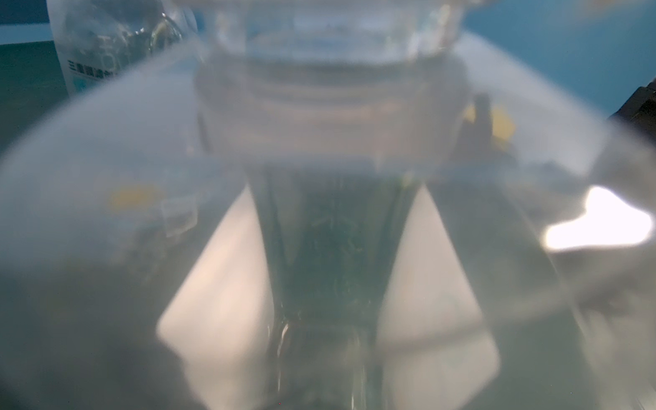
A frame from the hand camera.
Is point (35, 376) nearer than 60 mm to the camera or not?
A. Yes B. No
B.
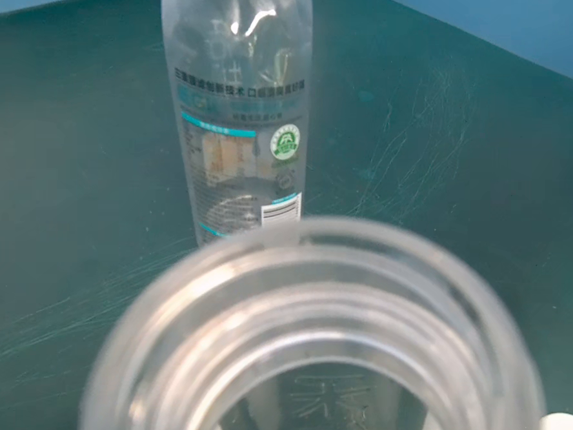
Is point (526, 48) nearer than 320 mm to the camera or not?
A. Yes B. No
B.
